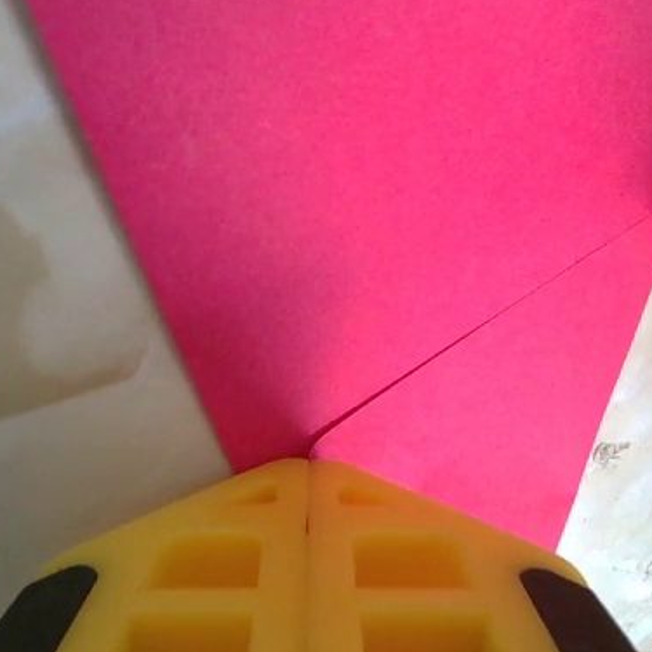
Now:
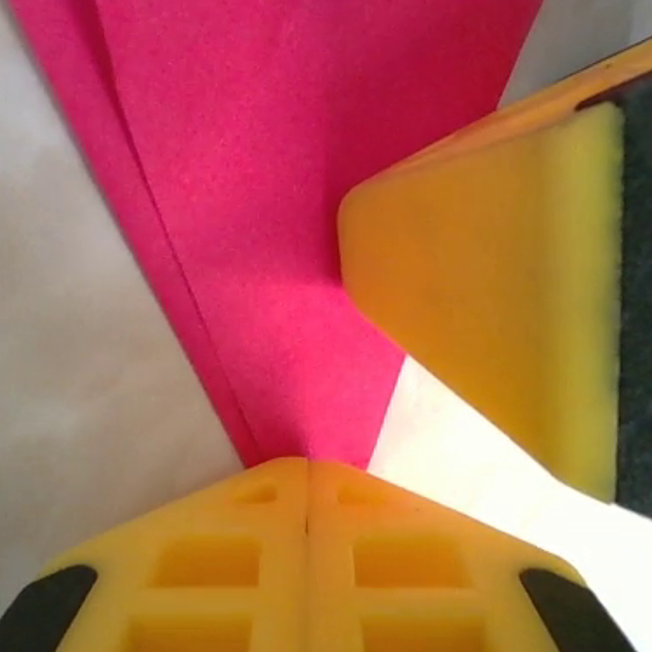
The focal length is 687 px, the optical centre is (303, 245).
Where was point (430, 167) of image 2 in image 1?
moved
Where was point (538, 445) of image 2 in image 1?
moved
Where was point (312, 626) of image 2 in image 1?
on the gripper
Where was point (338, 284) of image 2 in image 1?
moved
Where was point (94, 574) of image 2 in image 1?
on the gripper
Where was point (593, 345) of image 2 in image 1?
out of view
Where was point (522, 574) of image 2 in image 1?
on the gripper
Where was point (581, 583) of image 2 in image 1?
on the gripper
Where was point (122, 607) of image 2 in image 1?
on the gripper
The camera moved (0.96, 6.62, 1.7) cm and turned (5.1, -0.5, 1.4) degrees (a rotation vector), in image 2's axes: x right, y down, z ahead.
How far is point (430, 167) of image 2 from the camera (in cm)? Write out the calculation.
In image 1: it moved, so can't triangulate
Estimated depth ≈ 7.0 cm
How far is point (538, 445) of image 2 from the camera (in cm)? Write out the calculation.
In image 1: it moved, so can't triangulate
Estimated depth ≈ 5.9 cm
